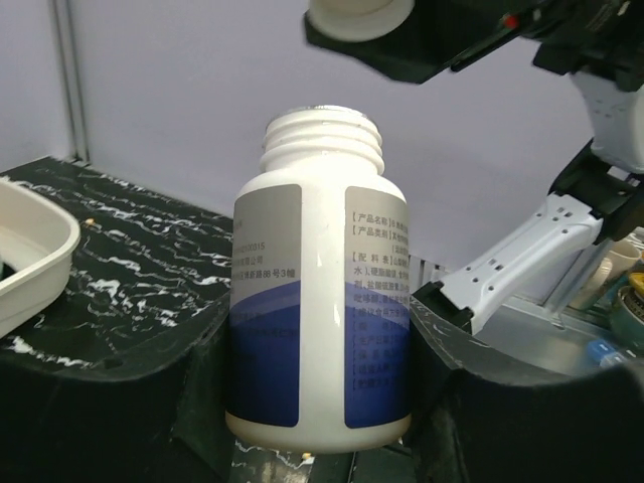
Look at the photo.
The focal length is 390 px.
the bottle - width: 4.6 centimetres
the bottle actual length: 8.4 centimetres
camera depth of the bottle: 8.9 centimetres
